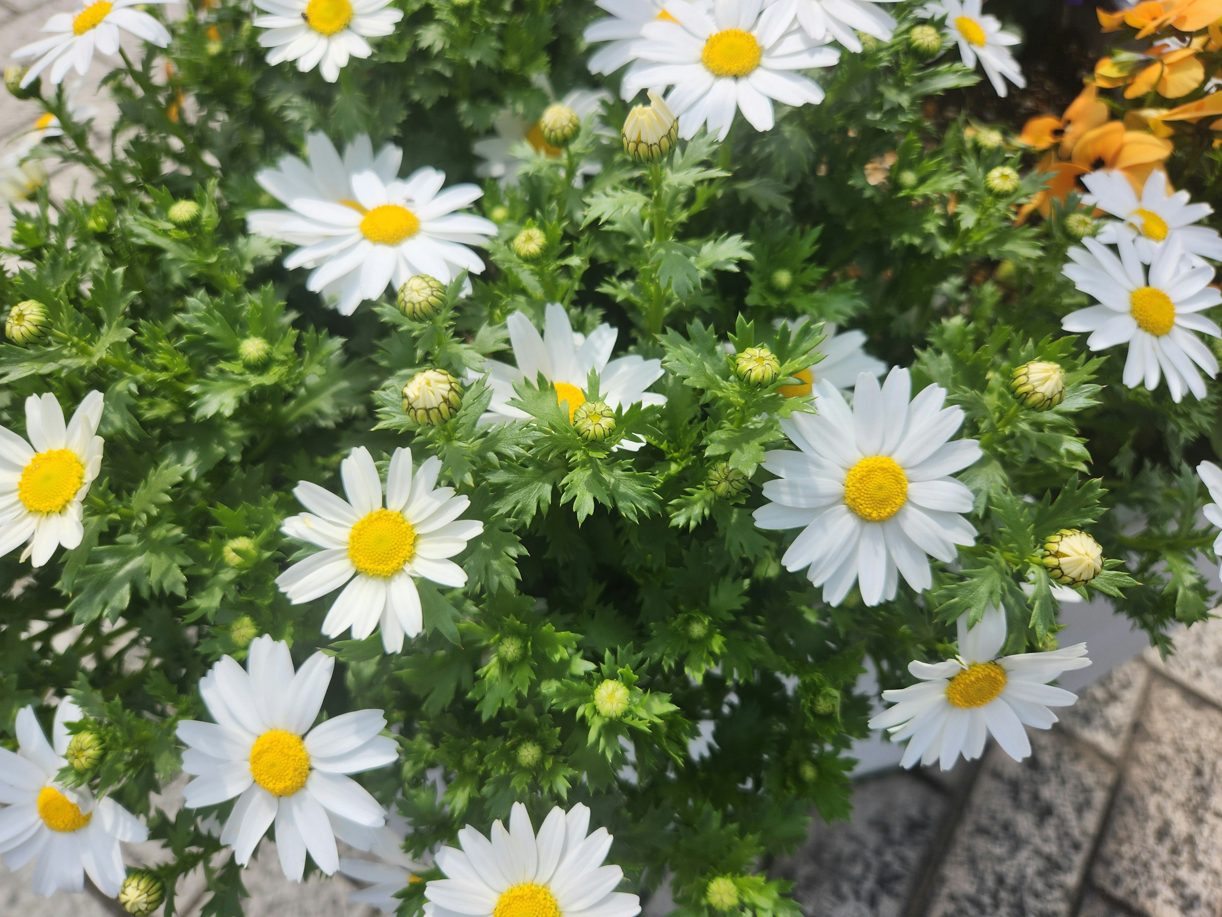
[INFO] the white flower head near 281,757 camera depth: 8.0 inches
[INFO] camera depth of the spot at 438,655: 8.8 inches
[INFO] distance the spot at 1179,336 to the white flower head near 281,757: 7.6 inches
